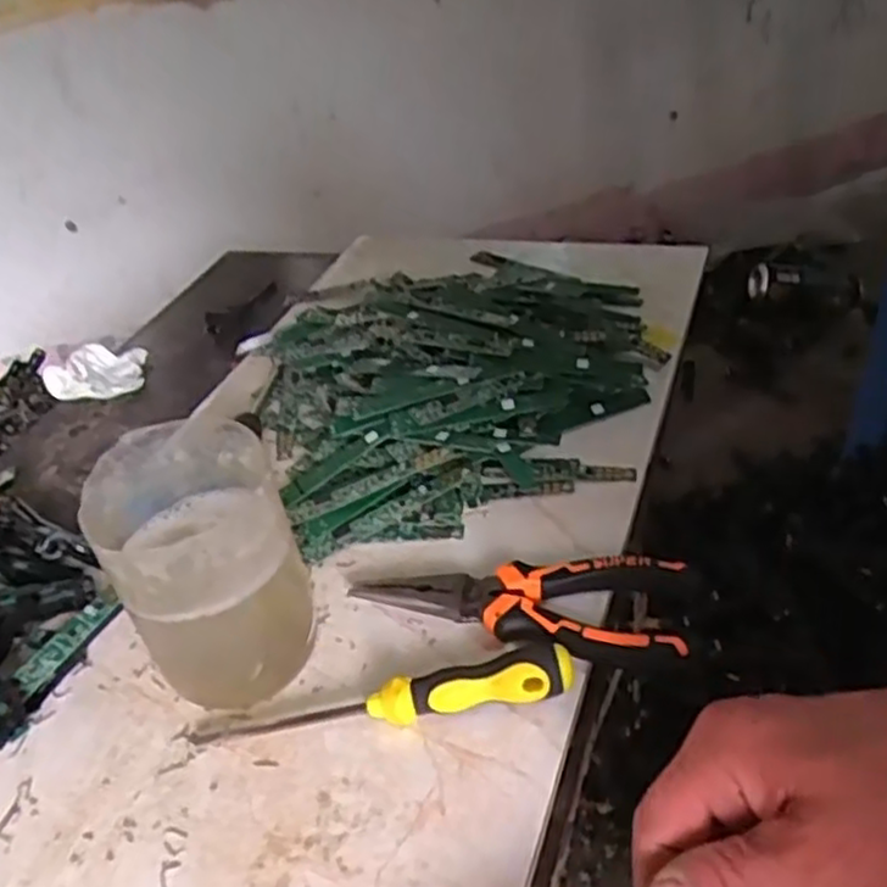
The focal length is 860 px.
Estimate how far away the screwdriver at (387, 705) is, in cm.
35.8
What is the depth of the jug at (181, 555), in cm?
36.5
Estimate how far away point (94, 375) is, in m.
0.629
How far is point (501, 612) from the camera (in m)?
0.382
